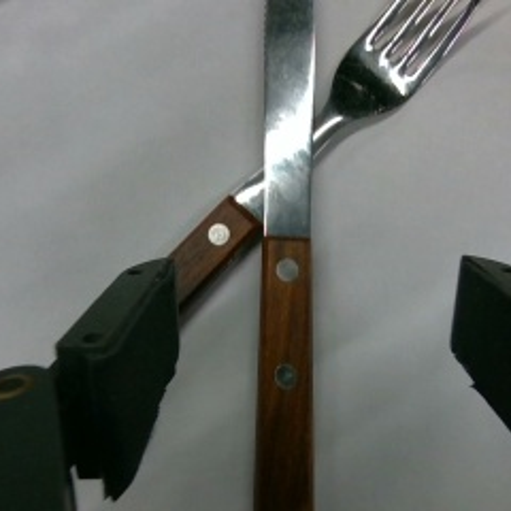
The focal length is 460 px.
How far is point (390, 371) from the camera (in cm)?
13.1
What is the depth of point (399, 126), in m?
0.141
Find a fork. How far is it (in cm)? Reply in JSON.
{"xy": [392, 60], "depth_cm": 14.3}
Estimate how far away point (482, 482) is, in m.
0.128
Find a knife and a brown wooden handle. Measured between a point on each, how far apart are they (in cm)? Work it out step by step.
Knife: at (282, 488), depth ≈ 11.8 cm
Brown wooden handle: at (226, 233), depth ≈ 12.9 cm
Offset in the image plane ≈ 6.8 cm
Depth offset = 12.9 - 11.8 = 1.1 cm
Total distance = √(offset in the image plane² + depth offset²) = √(6.8² + 1.1²) = 6.9 cm
